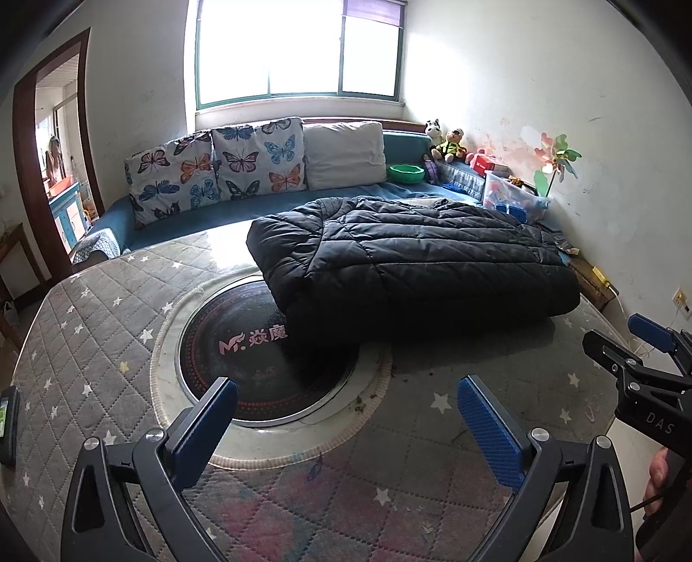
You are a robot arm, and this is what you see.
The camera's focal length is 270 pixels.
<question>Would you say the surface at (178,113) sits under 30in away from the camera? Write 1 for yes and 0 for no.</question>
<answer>0</answer>
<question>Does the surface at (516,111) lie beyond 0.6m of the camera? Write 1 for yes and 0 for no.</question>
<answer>1</answer>
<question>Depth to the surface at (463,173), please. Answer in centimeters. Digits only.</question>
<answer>161</answer>
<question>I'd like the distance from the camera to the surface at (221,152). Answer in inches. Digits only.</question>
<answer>49</answer>
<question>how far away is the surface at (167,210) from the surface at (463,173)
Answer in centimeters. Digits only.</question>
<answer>195</answer>
